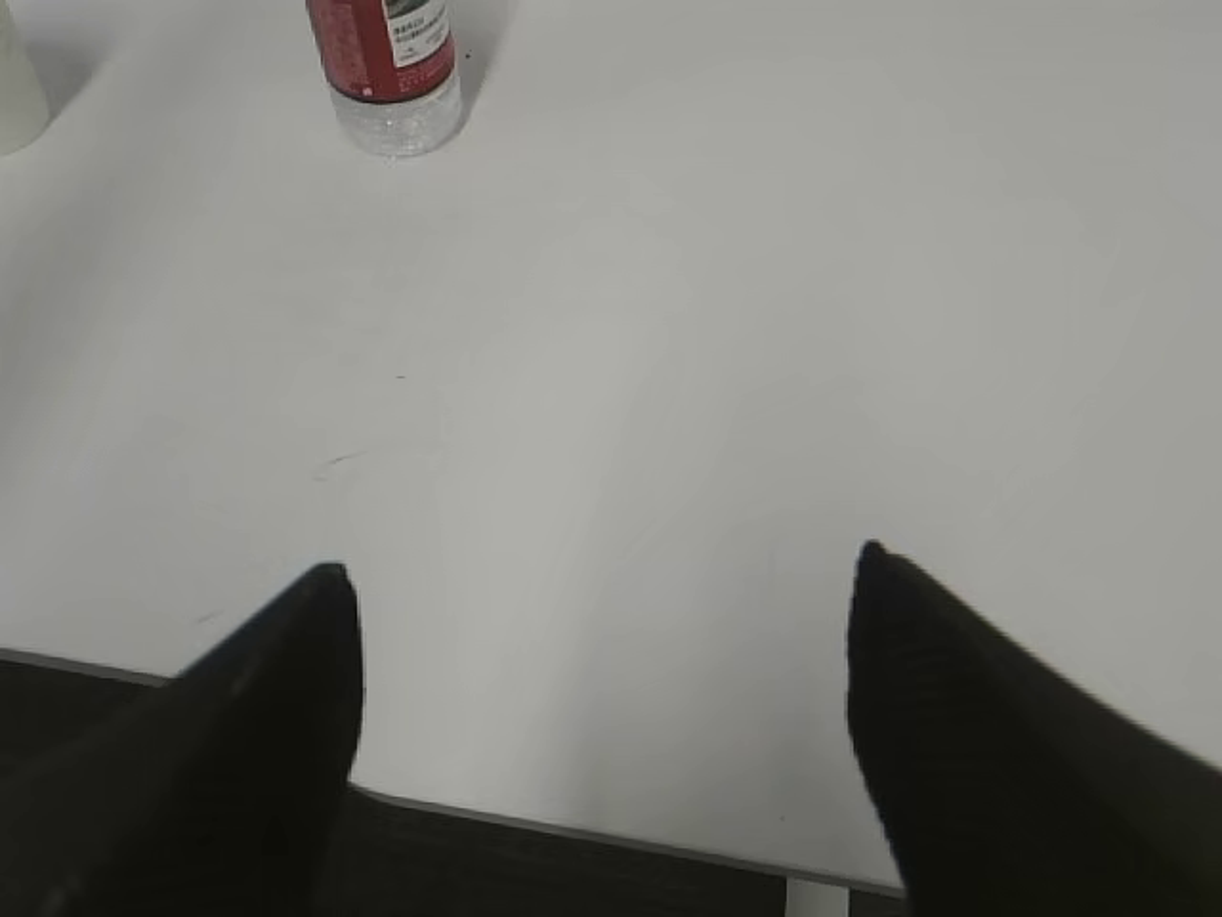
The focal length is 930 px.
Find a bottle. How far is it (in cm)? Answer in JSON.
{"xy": [392, 67], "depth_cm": 43.4}
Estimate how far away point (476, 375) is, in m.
0.405
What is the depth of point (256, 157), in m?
0.478
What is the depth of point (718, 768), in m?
0.315
